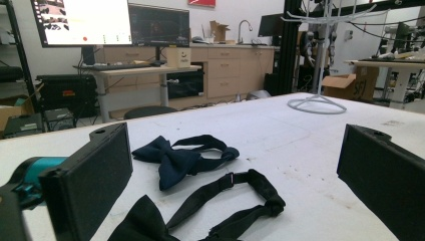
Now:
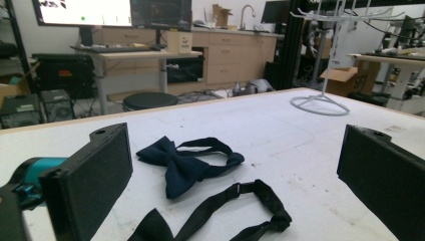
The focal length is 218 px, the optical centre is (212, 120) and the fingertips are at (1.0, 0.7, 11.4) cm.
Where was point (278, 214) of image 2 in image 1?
[271, 199]
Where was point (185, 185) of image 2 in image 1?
[178, 176]
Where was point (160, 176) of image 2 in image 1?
[155, 171]
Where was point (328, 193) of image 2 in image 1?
[324, 181]
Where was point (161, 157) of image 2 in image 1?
[156, 153]
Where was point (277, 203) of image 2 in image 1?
[270, 189]
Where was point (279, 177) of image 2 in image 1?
[274, 168]
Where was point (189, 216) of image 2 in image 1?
[182, 204]
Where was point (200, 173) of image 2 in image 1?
[193, 163]
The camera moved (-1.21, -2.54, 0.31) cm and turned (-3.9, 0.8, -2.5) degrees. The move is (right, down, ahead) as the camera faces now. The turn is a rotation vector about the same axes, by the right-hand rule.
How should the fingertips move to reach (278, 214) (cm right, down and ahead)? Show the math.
Match in image 1: (271, 199)
Lens distortion: small
Without the rotation = (271, 199) rotated by (3.9, -0.8, 2.5) degrees = (263, 185)
Shift in y = 185 - 214 = -29 px
Pixels from centre = 185 - 120 = 65 px
Depth = (focal length × move down - pixels from centre × move ahead) / shift = (218 × (-2.54) - 65 × 0.31) / (-29) = (-553.72 - 20.15) / (-29) = -573.87 / (-29) = 19.8 cm
Right of the camera = (x - centre x) × depth / focal length = (278 - 212) × 19.8 / 218 = 6.0 cm
Down from the camera = (y - centre y) × depth / focal length = (214 - 120) × 19.8 / 218 = 8.5 cm
Offset = (right, down, depth) - fingertips = (6.0, 8.5, 19.8) - (1.0, 0.7, 11.4) = (5.0, 7.8, 8.4) cm
Between the fingers? no
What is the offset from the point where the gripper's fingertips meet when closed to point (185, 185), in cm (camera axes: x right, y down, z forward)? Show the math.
Match in image 1: (178, 176)
Lens distortion: small
Without the rotation = (178, 176) rotated by (3.9, -0.8, 2.5) degrees = (173, 159)
Shift in y = 159 - 185 = -26 px
Pixels from centre = 159 - 120 = 39 px
Depth = (focal length × move down - pixels from centre × move ahead) / shift = (218 × (-2.54) - 39 × 0.31) / (-26) = (-553.72 - 12.09) / (-26) = -565.81 / (-26) = 21.8 cm
Right of the camera = (x - centre x) × depth / focal length = (185 - 212) × 21.8 / 218 = -2.7 cm
Down from the camera = (y - centre y) × depth / focal length = (185 - 120) × 21.8 / 218 = 6.5 cm
Offset = (right, down, depth) - fingertips = (-2.7, 6.5, 21.8) - (1.0, 0.7, 11.4) = (-3.7, 5.8, 10.4) cm
Between the fingers? no
